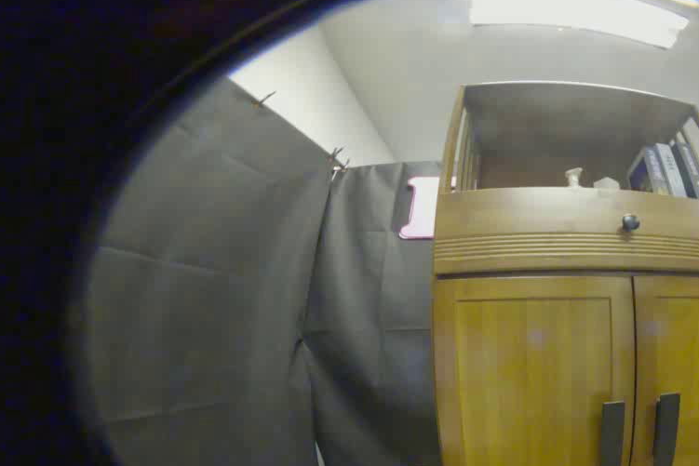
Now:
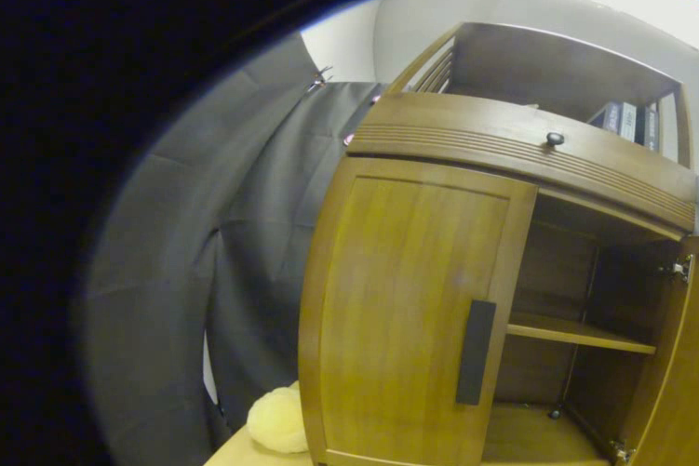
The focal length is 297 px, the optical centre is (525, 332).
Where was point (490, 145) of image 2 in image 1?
[572, 244]
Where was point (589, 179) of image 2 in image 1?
[671, 255]
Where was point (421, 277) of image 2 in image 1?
[548, 387]
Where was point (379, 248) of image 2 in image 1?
[502, 367]
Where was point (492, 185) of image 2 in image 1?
[590, 287]
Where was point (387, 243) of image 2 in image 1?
[509, 360]
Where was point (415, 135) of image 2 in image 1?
[497, 248]
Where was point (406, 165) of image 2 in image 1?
[501, 282]
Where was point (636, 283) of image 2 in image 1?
out of view
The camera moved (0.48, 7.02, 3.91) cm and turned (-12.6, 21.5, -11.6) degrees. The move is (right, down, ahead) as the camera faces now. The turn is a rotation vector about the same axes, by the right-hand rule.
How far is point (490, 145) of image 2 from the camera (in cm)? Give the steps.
Match in image 1: (572, 244)
Lens distortion: too large to triangulate
Estimated depth ≈ 36.2 cm
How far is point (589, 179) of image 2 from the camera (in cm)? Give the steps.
Match in image 1: (671, 255)
Lens distortion: too large to triangulate
Estimated depth ≈ 41.3 cm
